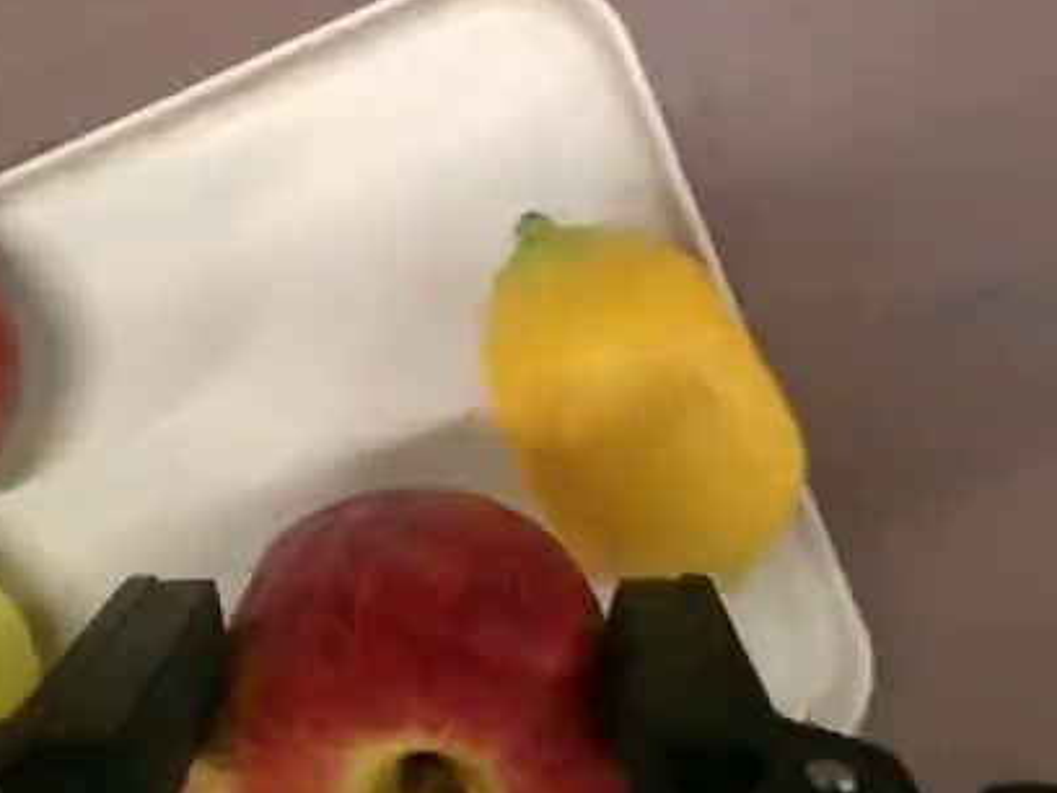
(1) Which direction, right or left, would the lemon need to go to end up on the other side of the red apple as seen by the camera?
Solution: Left.
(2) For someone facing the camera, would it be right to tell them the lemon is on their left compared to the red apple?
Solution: Yes.
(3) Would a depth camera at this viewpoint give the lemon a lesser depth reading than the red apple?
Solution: No.
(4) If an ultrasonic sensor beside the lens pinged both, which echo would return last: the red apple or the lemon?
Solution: The lemon.
